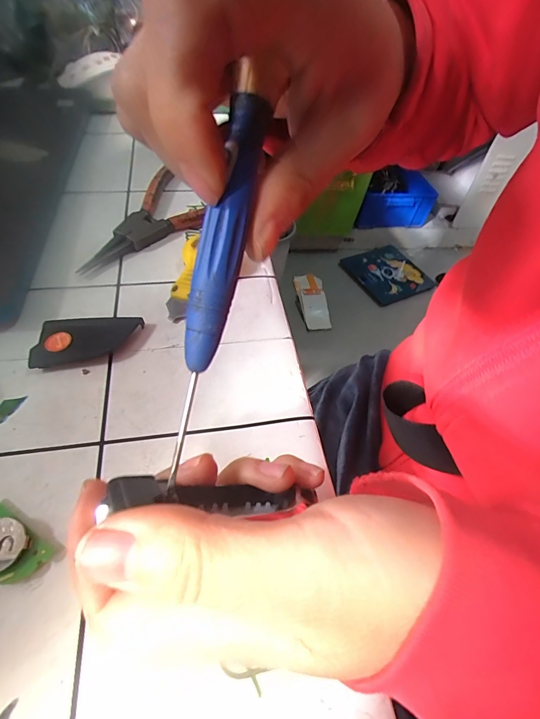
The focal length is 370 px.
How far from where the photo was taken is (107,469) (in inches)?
6.60

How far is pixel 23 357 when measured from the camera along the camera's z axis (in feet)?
0.659

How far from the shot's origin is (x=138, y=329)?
8.55 inches

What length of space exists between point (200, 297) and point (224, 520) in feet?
0.188

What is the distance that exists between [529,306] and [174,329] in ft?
0.579

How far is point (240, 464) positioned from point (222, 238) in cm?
8.2

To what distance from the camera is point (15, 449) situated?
170 mm

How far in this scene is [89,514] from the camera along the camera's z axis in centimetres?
11.4

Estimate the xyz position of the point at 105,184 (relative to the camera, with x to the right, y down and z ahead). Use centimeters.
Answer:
(-13.5, -14.3, 30.6)

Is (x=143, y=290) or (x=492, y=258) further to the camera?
(x=143, y=290)

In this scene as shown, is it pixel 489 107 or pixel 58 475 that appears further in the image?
pixel 489 107

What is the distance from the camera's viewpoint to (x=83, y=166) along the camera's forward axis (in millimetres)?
314

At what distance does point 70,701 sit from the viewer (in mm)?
122

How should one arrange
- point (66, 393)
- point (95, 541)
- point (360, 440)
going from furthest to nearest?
point (360, 440) → point (66, 393) → point (95, 541)

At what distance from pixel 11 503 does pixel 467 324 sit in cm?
22.3

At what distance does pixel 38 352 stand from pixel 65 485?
0.075 m

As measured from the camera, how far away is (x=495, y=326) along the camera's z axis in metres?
0.164

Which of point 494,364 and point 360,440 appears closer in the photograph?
point 494,364

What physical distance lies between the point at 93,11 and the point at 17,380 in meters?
0.487

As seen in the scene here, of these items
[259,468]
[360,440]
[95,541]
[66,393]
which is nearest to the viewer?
[95,541]

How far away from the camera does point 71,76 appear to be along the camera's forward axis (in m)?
0.386

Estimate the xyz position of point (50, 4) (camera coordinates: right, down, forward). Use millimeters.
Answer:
(-239, -387, 407)

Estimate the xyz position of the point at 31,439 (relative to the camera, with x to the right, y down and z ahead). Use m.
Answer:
(-0.110, 0.037, 0.173)
